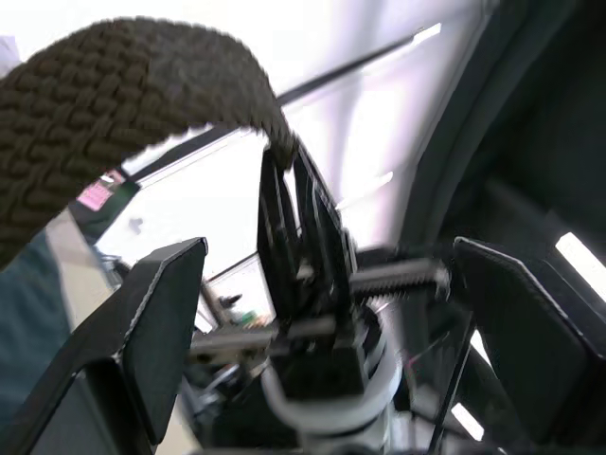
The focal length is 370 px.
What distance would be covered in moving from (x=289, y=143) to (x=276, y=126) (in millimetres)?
11

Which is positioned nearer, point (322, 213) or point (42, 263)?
point (322, 213)

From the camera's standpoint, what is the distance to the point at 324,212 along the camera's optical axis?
0.14 m

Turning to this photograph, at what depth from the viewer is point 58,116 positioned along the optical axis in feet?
0.25

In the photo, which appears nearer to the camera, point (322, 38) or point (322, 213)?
point (322, 213)

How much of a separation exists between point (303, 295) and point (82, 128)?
0.305 ft

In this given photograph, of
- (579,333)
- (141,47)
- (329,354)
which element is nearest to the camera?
(579,333)

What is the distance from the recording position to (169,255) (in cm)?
8.1

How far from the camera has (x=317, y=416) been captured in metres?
0.15

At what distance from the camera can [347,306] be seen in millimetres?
142

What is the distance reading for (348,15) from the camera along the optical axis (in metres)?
1.12

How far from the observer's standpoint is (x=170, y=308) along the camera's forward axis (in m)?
0.08

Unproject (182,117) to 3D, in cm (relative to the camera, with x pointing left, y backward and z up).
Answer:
(2.7, -8.4, 2.5)

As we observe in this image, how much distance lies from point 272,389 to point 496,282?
0.10 meters

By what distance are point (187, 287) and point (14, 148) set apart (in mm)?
46

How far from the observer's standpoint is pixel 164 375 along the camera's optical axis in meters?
0.07

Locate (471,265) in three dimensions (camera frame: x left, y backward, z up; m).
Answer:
(-0.044, -0.096, -0.010)

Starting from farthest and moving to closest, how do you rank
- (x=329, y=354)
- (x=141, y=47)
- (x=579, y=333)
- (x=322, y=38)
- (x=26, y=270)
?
(x=322, y=38) > (x=26, y=270) > (x=329, y=354) > (x=141, y=47) > (x=579, y=333)

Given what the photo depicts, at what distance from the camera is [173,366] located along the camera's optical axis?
7.7cm

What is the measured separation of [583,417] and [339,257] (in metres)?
0.09

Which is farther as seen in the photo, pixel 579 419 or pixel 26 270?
pixel 26 270

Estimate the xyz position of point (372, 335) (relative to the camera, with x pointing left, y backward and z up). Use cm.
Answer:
(-2.8, -14.7, -4.2)
